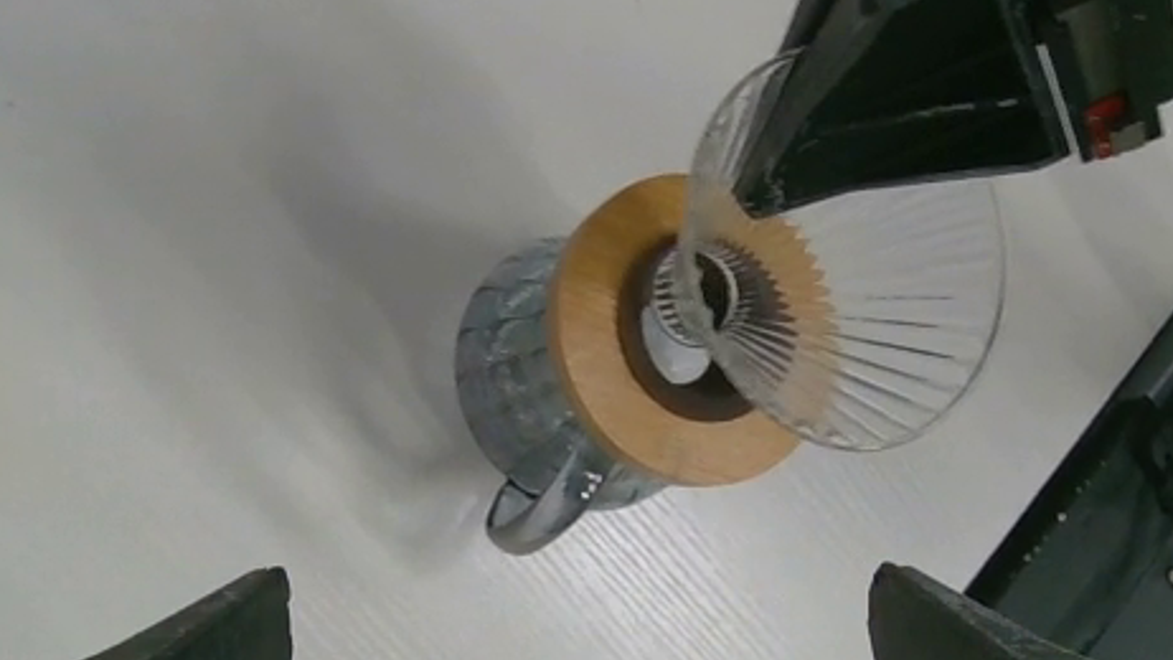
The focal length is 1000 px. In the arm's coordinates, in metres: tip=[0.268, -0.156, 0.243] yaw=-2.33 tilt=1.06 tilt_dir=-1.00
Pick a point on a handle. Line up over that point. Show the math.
Handle: at (521, 524)
Going straight down, the gripper lands at: (343, 597)
Offset right in the image ≈ 0.056 m
Offset up in the image ≈ 0.025 m
Image right, in the arm's axes = (cos(yaw), sin(yaw)) = (cos(-2.33), sin(-2.33)) = (-0.688, -0.725)
Image up, in the arm's axes = (-sin(yaw), cos(yaw)) = (0.725, -0.688)
Move = offset right * image right + offset up * image up = 0.056 * (-0.688, -0.725) + 0.025 * (0.725, -0.688) = (-0.020, -0.058) m
New position = tip + move = (0.268, -0.156) + (-0.020, -0.058) = (0.248, -0.214) m
Distance to move = sqrt((-0.020)^2 + (-0.058)^2) = 0.061 m
Lined up already (within 0.02 m)? 0.061 >= 0.02, so no
